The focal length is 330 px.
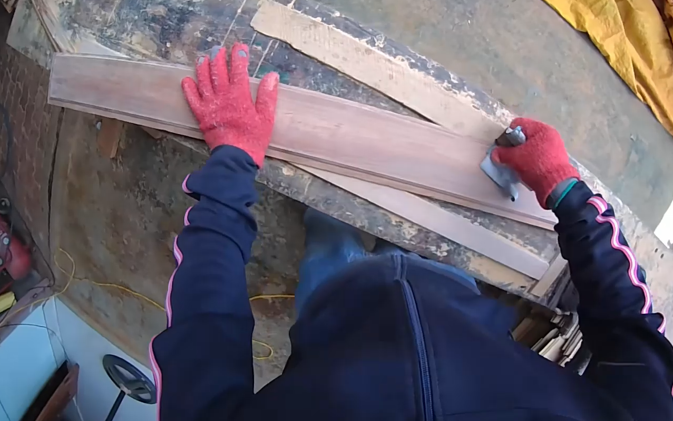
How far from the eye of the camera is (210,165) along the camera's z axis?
1.240 feet

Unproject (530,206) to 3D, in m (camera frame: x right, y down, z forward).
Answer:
(0.310, -0.004, 0.457)

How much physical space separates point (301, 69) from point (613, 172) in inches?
62.05

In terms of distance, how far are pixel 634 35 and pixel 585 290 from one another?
1378 mm

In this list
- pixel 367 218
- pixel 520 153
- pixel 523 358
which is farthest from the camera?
pixel 367 218

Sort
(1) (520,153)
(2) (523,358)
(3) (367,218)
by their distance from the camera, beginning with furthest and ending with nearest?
(3) (367,218) > (1) (520,153) > (2) (523,358)

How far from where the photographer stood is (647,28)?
0.729 metres

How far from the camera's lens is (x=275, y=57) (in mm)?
409

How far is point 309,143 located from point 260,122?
0.076 metres

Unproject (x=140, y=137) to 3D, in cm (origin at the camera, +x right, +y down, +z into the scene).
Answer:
(-84.9, -29.5, 118.3)

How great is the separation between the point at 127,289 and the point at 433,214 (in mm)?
1663

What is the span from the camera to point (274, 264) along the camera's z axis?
133.1cm

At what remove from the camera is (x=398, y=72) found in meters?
0.401

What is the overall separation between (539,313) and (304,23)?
2.973 feet

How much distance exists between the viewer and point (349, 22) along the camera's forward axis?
38.8 centimetres

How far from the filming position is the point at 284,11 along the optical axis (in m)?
0.383

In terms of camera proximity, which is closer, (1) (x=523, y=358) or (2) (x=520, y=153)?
(1) (x=523, y=358)

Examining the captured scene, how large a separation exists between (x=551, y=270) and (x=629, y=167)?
4.288 ft

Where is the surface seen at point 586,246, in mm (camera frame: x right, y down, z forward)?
(281, 46, 287)

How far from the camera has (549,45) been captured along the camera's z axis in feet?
3.163

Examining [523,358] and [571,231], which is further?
[571,231]

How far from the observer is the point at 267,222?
1.289 m

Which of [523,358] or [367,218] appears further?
[367,218]
